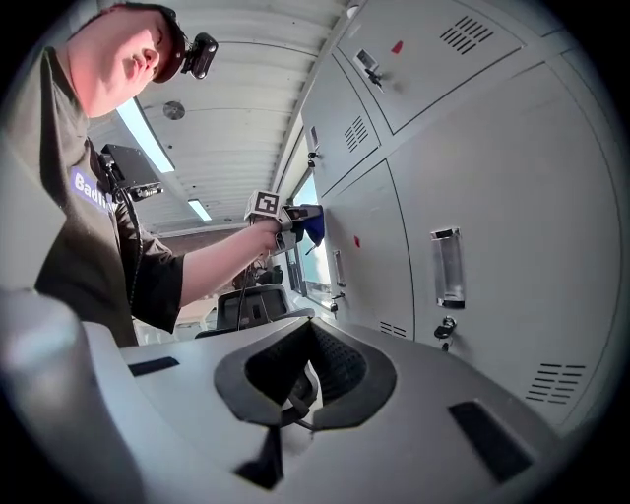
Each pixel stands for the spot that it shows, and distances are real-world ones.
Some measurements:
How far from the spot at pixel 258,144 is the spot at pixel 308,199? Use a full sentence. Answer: In the real scene, the spot at pixel 308,199 and the spot at pixel 258,144 are separated by 1197 mm, point to point.
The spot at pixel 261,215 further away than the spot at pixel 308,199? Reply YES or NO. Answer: NO
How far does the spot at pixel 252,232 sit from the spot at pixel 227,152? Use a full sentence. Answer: The distance separating the spot at pixel 227,152 and the spot at pixel 252,232 is roughly 2273 mm.
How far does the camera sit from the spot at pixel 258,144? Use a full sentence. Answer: The depth of the spot at pixel 258,144 is 1808 mm.
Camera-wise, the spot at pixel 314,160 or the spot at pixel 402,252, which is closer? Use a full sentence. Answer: Of the spot at pixel 314,160 and the spot at pixel 402,252, the camera is closer to the spot at pixel 402,252.
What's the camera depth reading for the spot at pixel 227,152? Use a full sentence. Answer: The distance between the lens and the spot at pixel 227,152 is 1783 mm.
